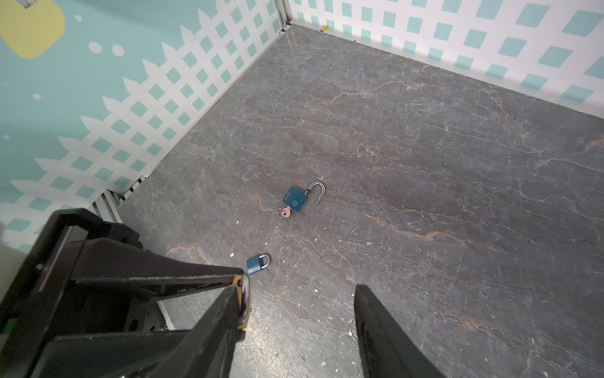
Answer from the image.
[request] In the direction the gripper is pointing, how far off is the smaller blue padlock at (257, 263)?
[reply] 0.215 m
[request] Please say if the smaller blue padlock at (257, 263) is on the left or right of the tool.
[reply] left
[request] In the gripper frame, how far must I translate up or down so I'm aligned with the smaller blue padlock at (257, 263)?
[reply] down: 0.207 m
